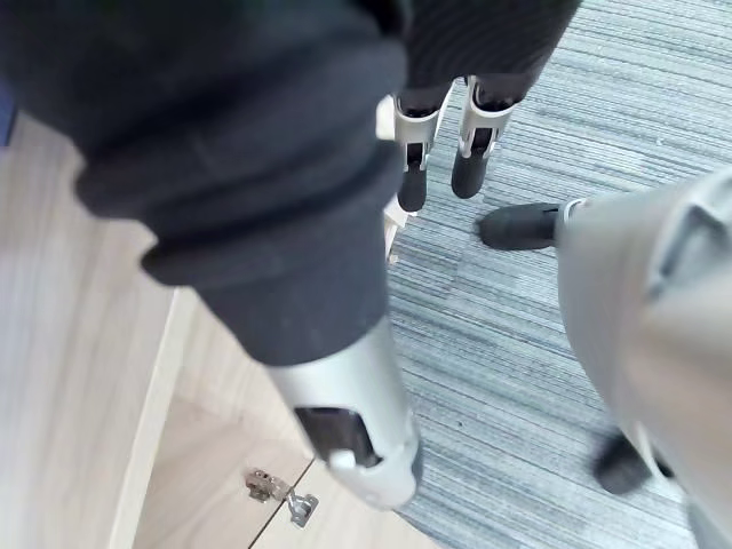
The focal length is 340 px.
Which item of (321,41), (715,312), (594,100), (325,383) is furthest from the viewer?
(594,100)

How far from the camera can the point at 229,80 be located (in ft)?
0.13

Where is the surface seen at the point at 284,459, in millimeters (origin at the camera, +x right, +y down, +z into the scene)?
(-109, 267, 539)

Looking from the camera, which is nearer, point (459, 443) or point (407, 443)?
point (407, 443)

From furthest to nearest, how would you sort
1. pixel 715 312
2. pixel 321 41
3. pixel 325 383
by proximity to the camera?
1. pixel 715 312
2. pixel 325 383
3. pixel 321 41

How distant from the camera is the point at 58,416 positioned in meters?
0.17

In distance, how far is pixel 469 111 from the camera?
127 mm

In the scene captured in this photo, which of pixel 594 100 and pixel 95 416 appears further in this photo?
pixel 594 100

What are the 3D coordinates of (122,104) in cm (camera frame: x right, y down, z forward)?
(-2.7, -2.1, 4.0)

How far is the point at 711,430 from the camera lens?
149 millimetres

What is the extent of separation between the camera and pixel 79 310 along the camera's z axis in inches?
6.50

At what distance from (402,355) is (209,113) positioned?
57.6 centimetres

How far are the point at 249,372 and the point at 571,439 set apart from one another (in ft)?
1.70

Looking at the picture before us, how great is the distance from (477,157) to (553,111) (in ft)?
1.56

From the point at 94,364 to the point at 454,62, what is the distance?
0.629 ft

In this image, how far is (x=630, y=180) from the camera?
0.49 meters

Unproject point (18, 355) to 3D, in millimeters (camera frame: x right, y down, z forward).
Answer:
(-172, 35, 177)

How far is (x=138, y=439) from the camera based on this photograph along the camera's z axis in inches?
6.53

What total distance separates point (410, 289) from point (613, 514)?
463 mm

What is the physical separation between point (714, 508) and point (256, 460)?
503 millimetres

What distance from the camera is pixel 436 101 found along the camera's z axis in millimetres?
119

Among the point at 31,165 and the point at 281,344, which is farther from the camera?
the point at 31,165

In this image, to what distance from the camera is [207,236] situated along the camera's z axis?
4.3 centimetres
